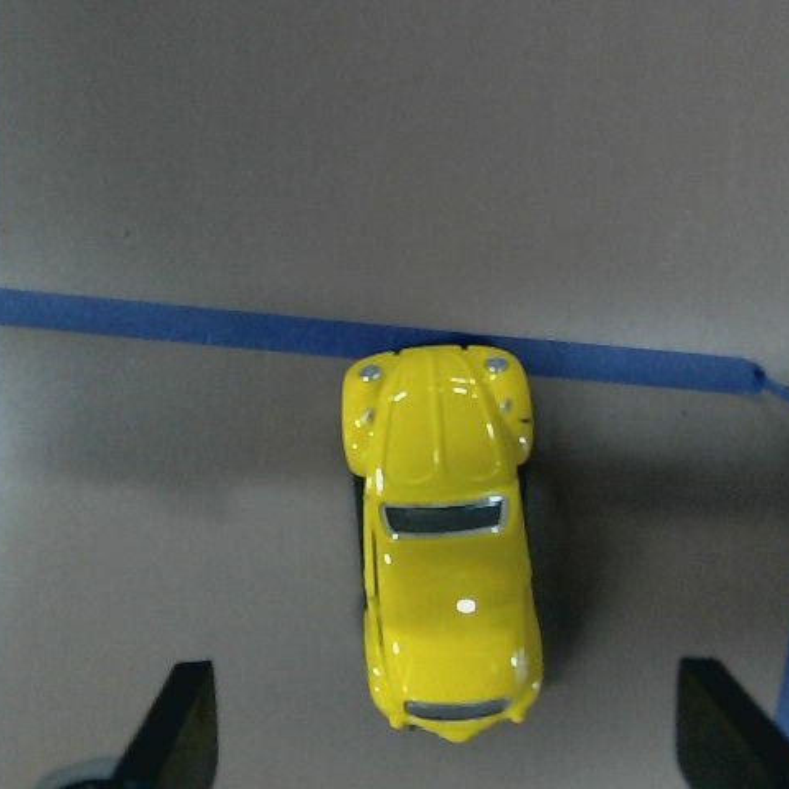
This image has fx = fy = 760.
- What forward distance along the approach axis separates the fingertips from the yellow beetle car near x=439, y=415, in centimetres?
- approximately 3.1 centimeters
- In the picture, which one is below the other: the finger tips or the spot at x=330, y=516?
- the finger tips
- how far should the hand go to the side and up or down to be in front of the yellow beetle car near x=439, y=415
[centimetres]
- left by 0.0 centimeters / up by 5.0 centimeters
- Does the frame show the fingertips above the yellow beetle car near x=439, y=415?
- no
